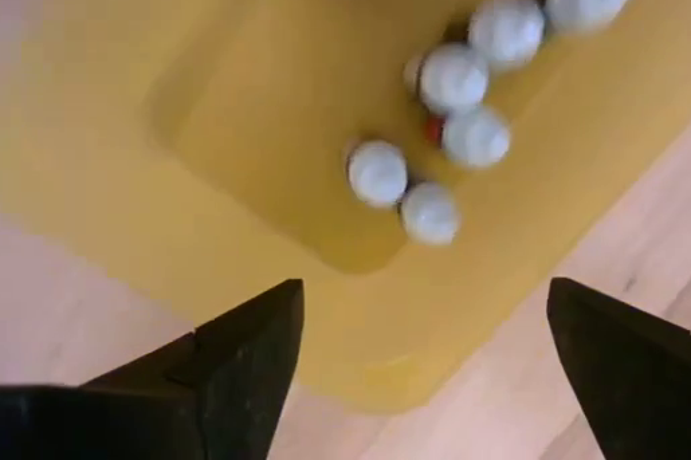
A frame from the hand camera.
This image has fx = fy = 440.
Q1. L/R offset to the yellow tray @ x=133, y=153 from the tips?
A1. 10.6 centimeters to the left

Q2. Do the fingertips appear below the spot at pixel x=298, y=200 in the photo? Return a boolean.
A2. True

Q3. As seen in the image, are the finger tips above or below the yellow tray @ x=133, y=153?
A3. Below

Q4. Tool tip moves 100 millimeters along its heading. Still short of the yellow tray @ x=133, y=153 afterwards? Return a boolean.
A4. False

